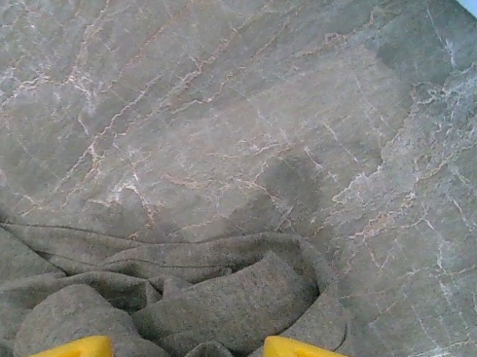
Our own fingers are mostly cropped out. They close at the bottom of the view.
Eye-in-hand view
[request] find the forward offset of the bunched grey fabric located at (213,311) from the fingertips along the tool axis
[reply] Roughly 8.0 cm
[request] Where does the bunched grey fabric sit, left or right, with respect to the gripper?
[reply] Right
